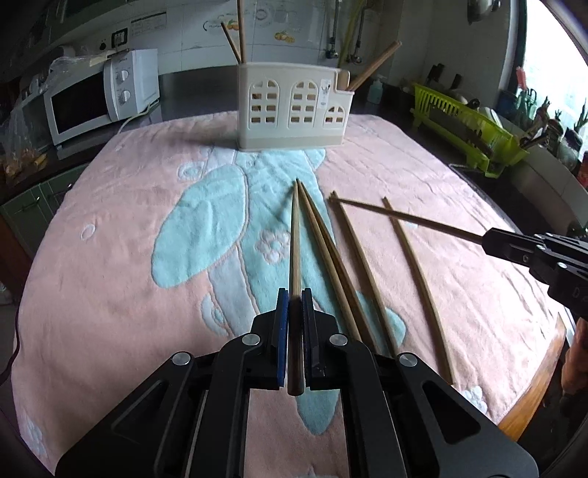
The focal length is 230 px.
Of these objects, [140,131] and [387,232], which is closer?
[387,232]

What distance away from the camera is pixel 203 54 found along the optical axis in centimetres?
70.6

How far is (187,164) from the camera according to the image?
30.1 centimetres

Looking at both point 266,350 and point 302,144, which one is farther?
point 302,144

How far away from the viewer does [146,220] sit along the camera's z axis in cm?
21.3

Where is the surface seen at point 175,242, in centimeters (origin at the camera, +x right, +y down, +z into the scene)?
(-11.8, 0.4, 19.9)

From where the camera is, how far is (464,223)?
0.28 m

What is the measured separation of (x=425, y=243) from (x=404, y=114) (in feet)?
3.02

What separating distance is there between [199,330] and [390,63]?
1.29m

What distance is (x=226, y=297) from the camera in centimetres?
17.0

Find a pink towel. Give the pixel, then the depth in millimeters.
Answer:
[110, 276], 159 millimeters

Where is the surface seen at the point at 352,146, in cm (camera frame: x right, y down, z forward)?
(10.8, -17.6, 40.4)

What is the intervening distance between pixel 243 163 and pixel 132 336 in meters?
0.27

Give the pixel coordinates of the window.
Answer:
(551, 74)

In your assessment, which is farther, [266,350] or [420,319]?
[420,319]

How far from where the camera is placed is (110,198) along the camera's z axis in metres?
0.23

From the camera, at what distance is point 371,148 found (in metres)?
0.41

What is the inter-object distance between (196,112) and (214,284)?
0.58 meters

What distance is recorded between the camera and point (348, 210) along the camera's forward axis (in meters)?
0.26
